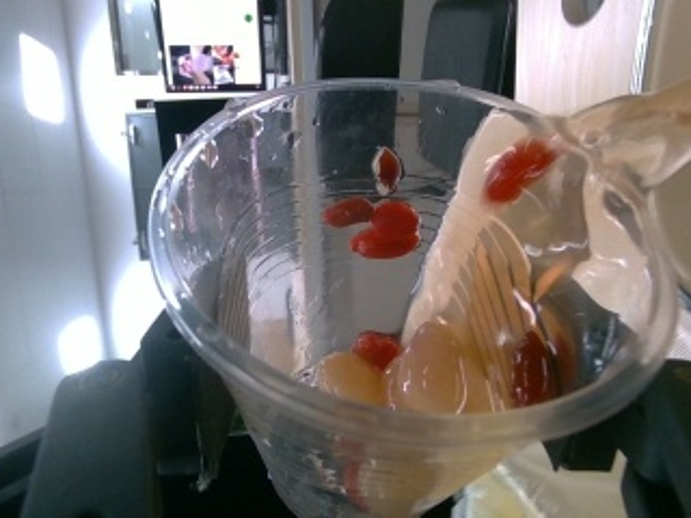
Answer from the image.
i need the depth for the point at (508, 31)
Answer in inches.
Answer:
Approx. 35.4 inches.
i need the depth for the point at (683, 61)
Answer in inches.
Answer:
Approx. 5.5 inches.
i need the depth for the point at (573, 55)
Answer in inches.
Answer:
Approx. 14.0 inches.
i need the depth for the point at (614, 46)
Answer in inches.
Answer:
Approx. 12.5 inches.
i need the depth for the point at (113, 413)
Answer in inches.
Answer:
Approx. 2.4 inches.
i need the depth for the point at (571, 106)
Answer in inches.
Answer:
Approx. 14.2 inches.
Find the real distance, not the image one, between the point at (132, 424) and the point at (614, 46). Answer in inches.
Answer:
Approx. 14.5 inches.
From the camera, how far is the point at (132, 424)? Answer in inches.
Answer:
Approx. 2.4 inches.
